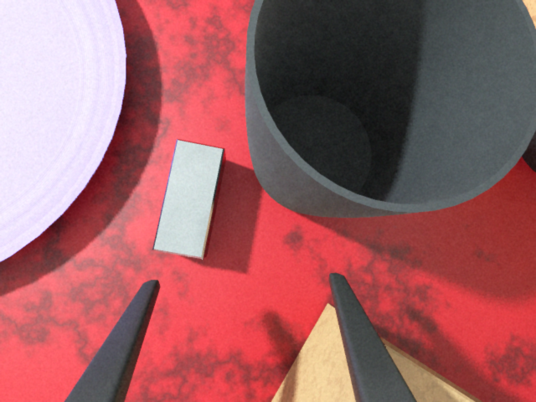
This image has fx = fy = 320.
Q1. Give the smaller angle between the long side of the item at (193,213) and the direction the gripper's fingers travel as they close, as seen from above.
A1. 78°.

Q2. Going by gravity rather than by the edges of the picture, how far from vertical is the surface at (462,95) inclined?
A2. 2°.

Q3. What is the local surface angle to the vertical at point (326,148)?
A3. 90°.

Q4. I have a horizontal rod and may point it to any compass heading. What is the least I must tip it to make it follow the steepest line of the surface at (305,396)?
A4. 90°.

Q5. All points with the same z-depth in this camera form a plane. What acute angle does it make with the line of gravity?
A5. 81°.

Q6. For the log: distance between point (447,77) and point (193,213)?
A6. 12 cm.

